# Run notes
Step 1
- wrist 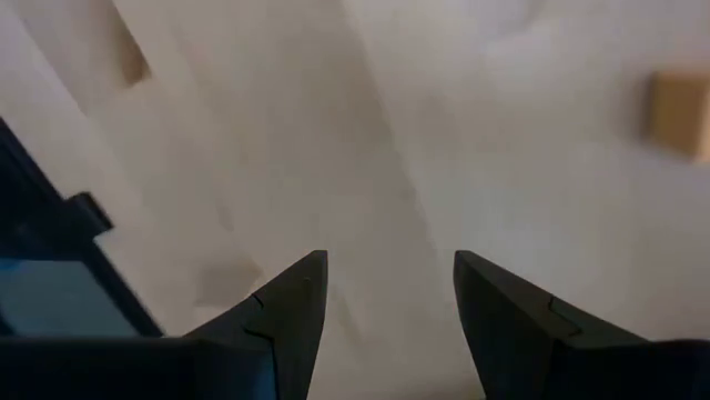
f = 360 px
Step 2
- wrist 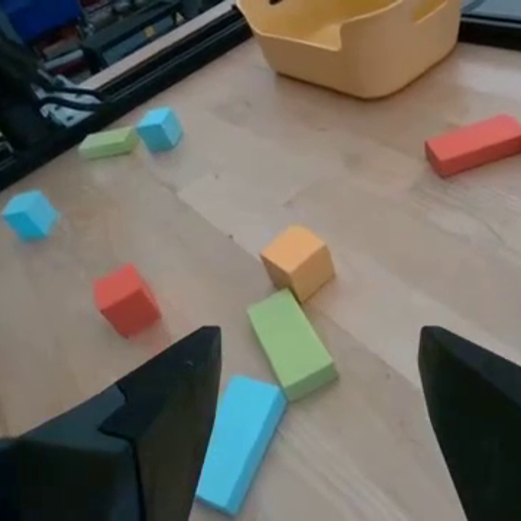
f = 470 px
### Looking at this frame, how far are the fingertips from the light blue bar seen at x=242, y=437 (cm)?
around 13.4 centimetres

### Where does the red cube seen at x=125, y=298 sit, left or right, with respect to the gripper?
left

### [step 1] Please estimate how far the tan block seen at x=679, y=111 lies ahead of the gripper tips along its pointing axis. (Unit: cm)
around 4.4 centimetres

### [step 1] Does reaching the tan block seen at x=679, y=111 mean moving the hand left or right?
right

